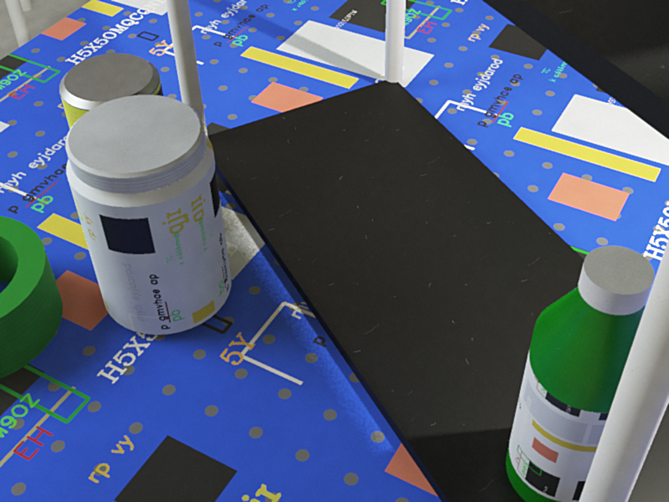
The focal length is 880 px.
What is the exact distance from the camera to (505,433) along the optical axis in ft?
1.671

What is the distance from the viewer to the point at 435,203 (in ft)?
2.150

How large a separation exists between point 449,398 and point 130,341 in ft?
0.692

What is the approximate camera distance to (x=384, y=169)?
0.686 meters

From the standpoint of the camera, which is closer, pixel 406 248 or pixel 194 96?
pixel 406 248

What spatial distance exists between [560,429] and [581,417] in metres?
0.017

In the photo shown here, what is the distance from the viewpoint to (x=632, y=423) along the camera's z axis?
284mm

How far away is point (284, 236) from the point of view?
2.075 ft

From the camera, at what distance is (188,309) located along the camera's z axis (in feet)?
1.851

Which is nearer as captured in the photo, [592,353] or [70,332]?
[592,353]

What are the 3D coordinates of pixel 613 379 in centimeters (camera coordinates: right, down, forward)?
(12.4, 5.7, 39.2)

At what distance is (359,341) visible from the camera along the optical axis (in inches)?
22.08

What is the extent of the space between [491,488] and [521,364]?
0.299ft

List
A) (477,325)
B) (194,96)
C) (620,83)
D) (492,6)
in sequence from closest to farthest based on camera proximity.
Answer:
(620,83), (492,6), (477,325), (194,96)

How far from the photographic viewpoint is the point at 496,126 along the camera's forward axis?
73.9cm

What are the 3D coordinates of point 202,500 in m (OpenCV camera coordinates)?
(-0.074, 0.140, 0.492)

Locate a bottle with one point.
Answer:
(576, 375)

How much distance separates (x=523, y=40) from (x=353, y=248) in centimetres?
33.6

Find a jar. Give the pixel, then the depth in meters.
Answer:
[150,212], 0.501 meters
